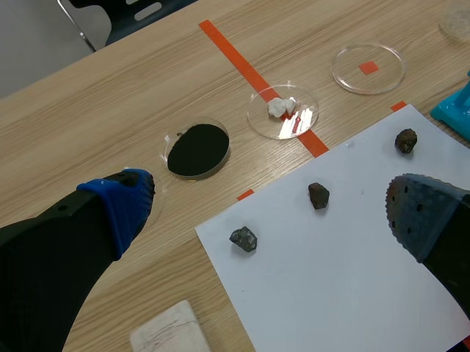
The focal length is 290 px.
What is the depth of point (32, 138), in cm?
41.9
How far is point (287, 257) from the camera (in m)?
0.286
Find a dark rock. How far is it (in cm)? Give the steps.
Location: (242, 237)
Opposite edges: (235, 231), (254, 249)
Size in the image = √((254 - 235)² + (249 - 231)²) = 26 px
True size ≈ 2.6 cm
Depth = focal length · true size / size in the image = 290 · 2.6 / 26 = 29.0 cm
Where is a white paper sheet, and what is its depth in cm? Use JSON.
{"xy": [328, 282], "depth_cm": 26.9}
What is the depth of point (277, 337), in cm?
25.5
